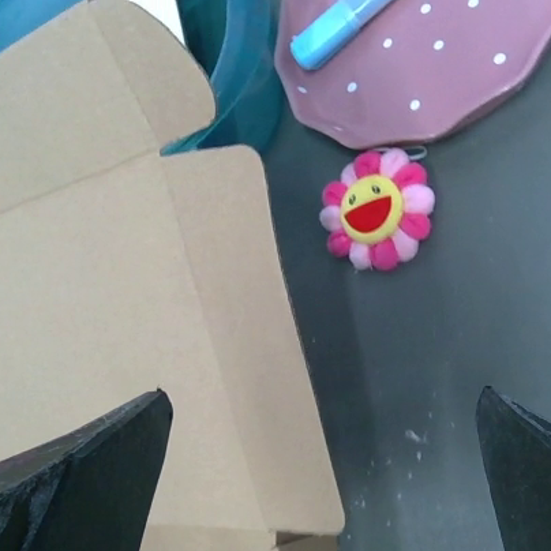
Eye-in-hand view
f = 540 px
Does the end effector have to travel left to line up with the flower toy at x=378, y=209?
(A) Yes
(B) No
(B)
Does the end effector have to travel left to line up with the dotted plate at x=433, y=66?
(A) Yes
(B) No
(B)
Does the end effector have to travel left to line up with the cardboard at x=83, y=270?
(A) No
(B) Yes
(B)
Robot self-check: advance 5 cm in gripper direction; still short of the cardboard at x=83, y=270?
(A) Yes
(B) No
(A)
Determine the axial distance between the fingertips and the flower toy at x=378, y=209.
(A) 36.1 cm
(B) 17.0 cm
(B)
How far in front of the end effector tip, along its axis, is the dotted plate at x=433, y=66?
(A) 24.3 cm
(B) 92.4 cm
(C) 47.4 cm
(A)
